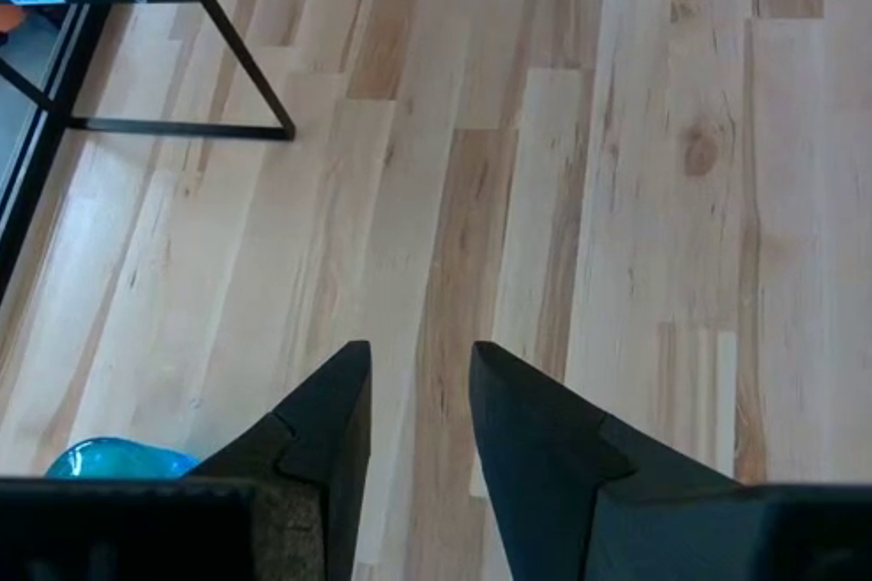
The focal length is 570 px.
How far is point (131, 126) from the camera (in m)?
0.453
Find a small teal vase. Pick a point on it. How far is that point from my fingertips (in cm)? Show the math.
Where the fingertips would meet: at (429, 368), depth ≈ 11.0 cm
Small teal vase: at (103, 458), depth ≈ 28.5 cm
Ahead = object depth - fingertip depth = 28.5 - 11.0 = 17.5 cm
Right of the fingertips ≈ -14.7 cm
Down from the fingertips ≈ 7.6 cm
Total distance = √(ahead² + right² + down²) = √(17.5² + (-14.7)² + 7.6²) = 24.1 cm
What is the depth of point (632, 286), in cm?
33.2
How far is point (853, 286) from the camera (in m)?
0.306
